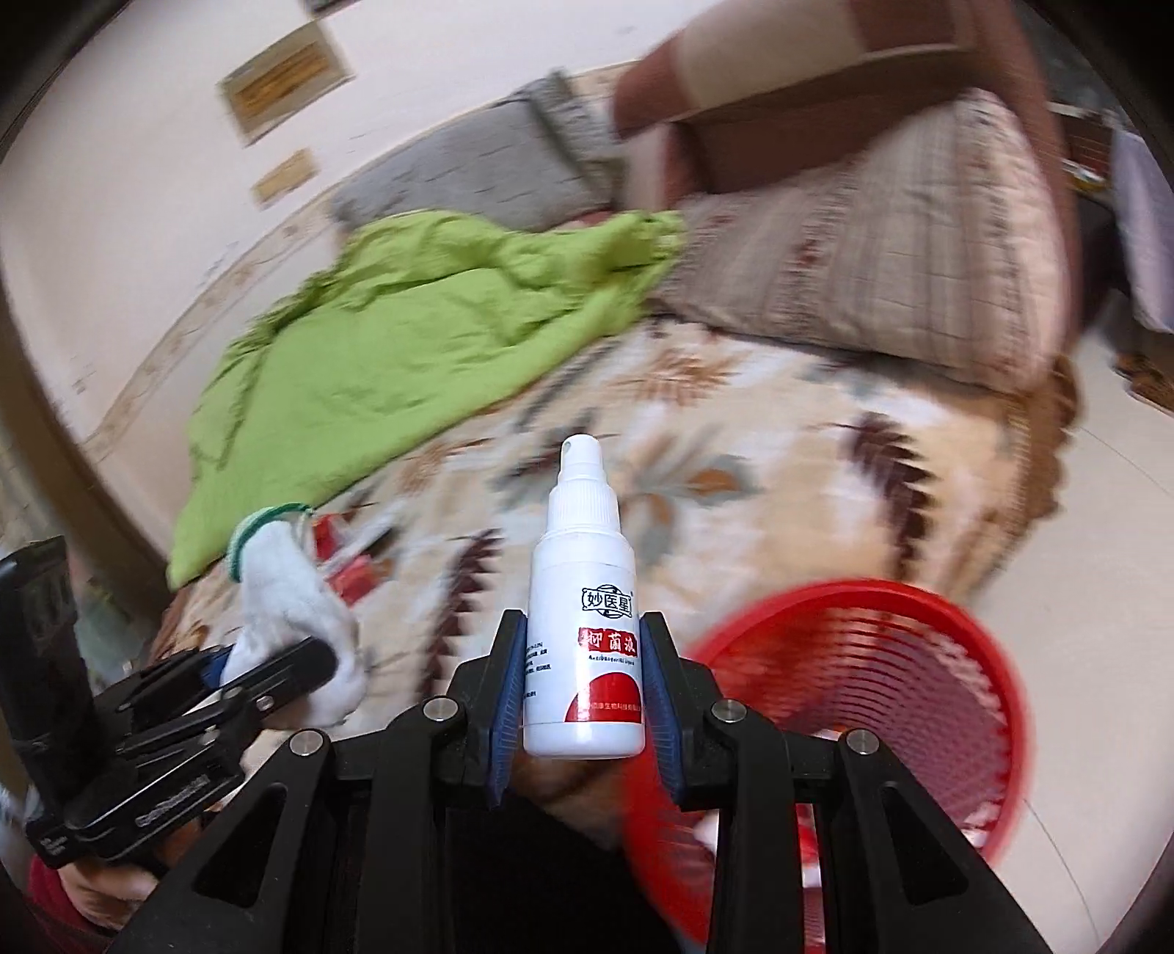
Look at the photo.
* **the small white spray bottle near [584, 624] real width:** 1.1 inches.
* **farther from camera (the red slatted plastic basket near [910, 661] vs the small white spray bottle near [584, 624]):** The red slatted plastic basket.
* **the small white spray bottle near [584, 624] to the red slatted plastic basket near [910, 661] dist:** 8.6 inches.
